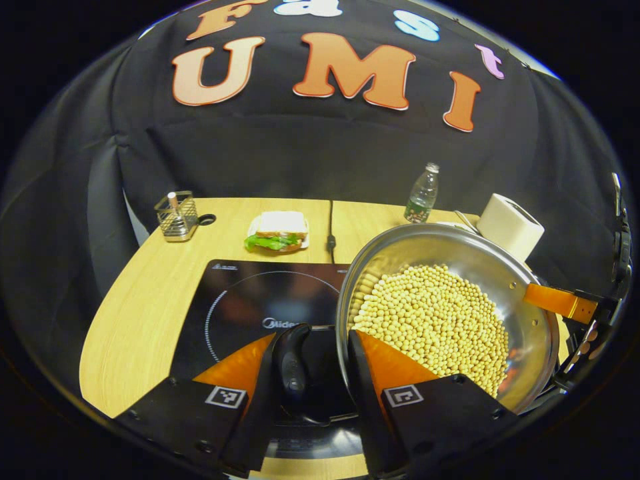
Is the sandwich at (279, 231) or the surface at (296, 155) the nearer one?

The sandwich at (279, 231).

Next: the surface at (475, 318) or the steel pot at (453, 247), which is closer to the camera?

The surface at (475, 318).

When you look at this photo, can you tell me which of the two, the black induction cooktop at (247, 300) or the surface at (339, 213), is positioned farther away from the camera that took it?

The surface at (339, 213).

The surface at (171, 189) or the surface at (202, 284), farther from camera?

The surface at (171, 189).

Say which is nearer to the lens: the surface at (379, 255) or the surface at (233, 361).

The surface at (233, 361).

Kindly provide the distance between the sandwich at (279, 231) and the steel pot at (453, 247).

342 mm.

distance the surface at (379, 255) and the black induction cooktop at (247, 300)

200 mm.

